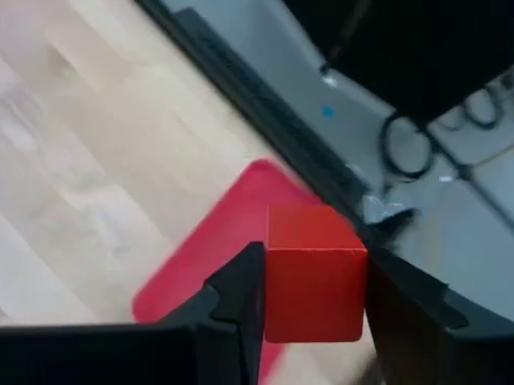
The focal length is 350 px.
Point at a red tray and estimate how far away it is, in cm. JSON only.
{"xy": [240, 217], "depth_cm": 35.0}
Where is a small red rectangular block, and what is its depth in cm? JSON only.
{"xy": [317, 257], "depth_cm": 9.3}
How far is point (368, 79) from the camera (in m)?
1.549
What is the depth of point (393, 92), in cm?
152.5
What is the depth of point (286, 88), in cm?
153.5
